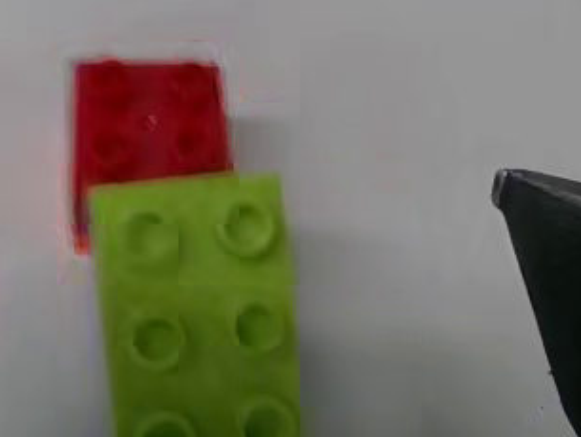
For this image, determine the depth of the red brick @ 150,124. Reply in plain English.
Looks like 5.5 inches.
Along the viewing direction, how far away is the surface at 574,238? Reply in plain English.
Maybe 3.5 inches.
what is distance of the surface at 149,200 to the camera
Reply in plain English.
4.5 inches or so.
Distance of the surface at 363,67 from the lens? Reply in plain English.
That's 7.8 inches.
If I drew a straight line from the surface at 149,200 to the red brick @ 150,124, how long would it be? Reply in plain English.
The distance is about 1.1 inches.
How much distance separates the camera from the surface at 523,177? Reply in plain English.
4.1 inches or so.
camera to the surface at 327,63 distance pls
Reply in plain English.
It's roughly 7.7 inches from the lens.
What is the distance between the camera and the surface at 242,310? Reply in plain English.
4.5 inches.
